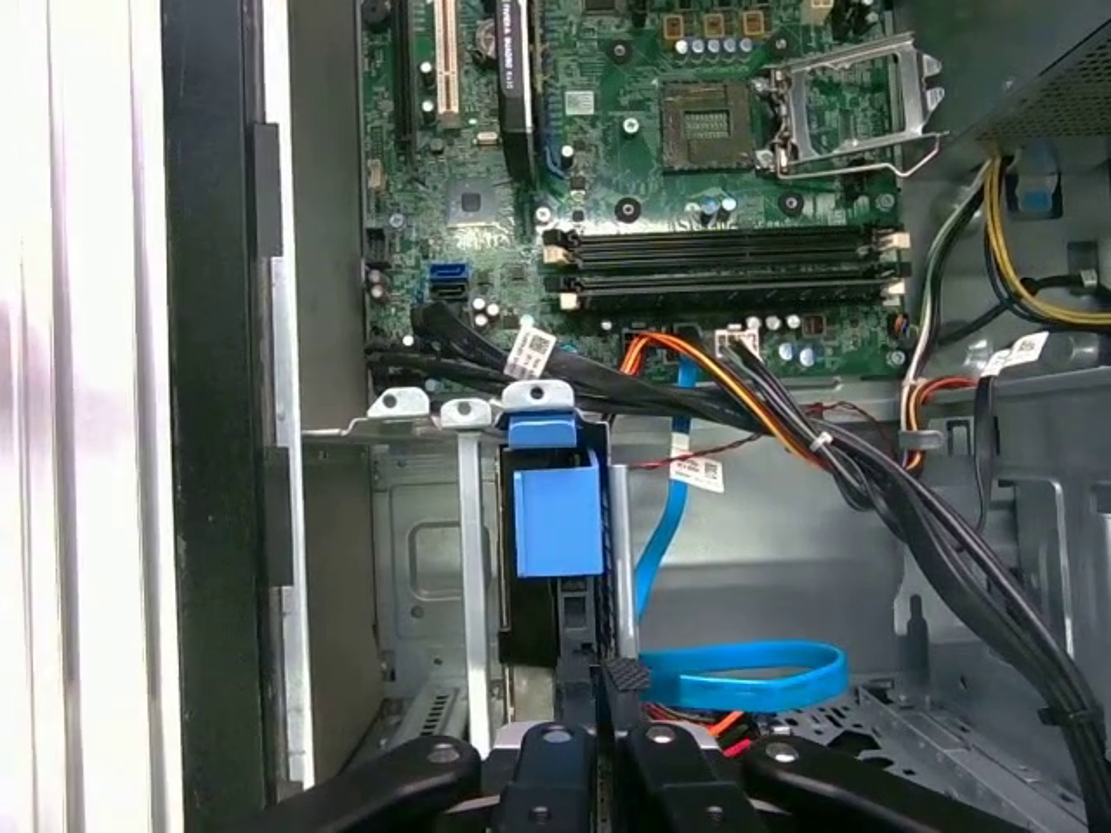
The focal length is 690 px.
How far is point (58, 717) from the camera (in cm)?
32.1
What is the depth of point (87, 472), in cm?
32.6
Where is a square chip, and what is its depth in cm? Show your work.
Location: (703, 117)
Edges: (662, 128), (753, 124)
Span in the image = √((753 − 662)² + (128 − 124)²) = 91 px
True span ≈ 4.1 cm
Depth = focal length × true span / span in the image = 690 × 4.1 / 91 = 31.1 cm
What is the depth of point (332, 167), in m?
0.267
